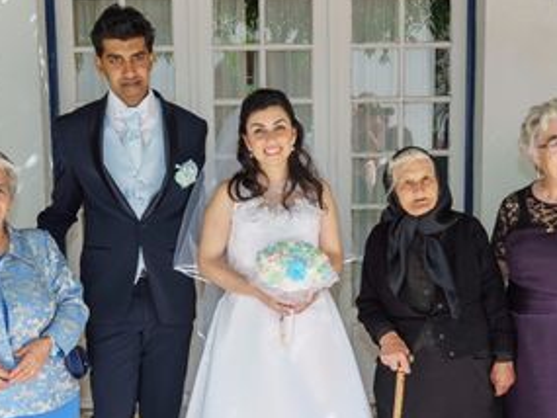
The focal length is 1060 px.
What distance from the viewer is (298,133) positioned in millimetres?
3977

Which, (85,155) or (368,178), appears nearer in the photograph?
(85,155)

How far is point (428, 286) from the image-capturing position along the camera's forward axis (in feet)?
12.7

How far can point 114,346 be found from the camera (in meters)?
4.13

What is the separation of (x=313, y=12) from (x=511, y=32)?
3.72 ft

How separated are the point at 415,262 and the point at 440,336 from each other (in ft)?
0.95

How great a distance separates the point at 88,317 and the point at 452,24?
3116 mm

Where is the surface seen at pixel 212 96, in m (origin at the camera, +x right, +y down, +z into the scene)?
(-0.38, -0.65, 6.27)

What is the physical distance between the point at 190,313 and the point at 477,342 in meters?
1.15

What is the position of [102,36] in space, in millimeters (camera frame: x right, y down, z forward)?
(-666, -652, 4131)

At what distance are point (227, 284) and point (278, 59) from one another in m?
2.63

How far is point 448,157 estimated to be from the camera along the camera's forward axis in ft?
20.5

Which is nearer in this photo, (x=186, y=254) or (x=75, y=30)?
(x=186, y=254)

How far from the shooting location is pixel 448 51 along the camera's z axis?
621 centimetres

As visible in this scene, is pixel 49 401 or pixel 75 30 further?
pixel 75 30

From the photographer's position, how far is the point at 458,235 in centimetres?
388

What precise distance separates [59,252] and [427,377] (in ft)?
4.70

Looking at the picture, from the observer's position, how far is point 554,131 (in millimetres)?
3751

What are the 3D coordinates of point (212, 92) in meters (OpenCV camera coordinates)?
(-0.38, -0.67, 6.27)

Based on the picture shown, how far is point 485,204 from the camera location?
6034mm

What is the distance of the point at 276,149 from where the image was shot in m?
3.88
